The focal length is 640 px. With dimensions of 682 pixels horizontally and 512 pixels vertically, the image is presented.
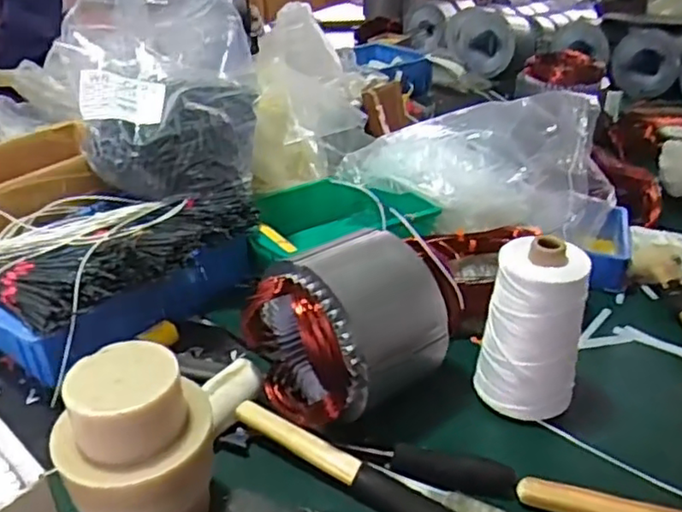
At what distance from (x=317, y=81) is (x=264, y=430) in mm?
628

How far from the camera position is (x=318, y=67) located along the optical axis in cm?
106.3

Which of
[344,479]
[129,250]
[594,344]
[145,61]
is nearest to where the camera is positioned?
[344,479]

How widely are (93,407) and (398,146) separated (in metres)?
0.597

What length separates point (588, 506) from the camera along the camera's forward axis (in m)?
0.515

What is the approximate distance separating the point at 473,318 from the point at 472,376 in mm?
67

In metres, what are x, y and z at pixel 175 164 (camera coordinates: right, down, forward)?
(-0.198, -0.109, 0.769)

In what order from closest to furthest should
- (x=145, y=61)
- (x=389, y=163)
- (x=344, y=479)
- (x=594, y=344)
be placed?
(x=344, y=479), (x=594, y=344), (x=145, y=61), (x=389, y=163)

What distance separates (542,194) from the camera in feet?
2.751

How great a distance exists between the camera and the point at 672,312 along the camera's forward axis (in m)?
0.758

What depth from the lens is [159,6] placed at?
2.522ft

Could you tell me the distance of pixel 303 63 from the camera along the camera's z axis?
1053 mm

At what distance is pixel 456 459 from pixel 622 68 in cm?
149.8

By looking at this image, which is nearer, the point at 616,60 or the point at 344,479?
the point at 344,479

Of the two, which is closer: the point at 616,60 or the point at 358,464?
the point at 358,464

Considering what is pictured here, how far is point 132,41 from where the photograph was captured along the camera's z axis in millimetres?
794

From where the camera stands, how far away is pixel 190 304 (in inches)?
29.93

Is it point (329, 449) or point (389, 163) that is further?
point (389, 163)

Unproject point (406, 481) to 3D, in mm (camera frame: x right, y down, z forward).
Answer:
(55, 191, 543)

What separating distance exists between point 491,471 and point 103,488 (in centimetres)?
29.9

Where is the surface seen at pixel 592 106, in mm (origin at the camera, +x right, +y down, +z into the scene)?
(313, -186, 797)

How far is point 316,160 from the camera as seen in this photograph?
0.985 m
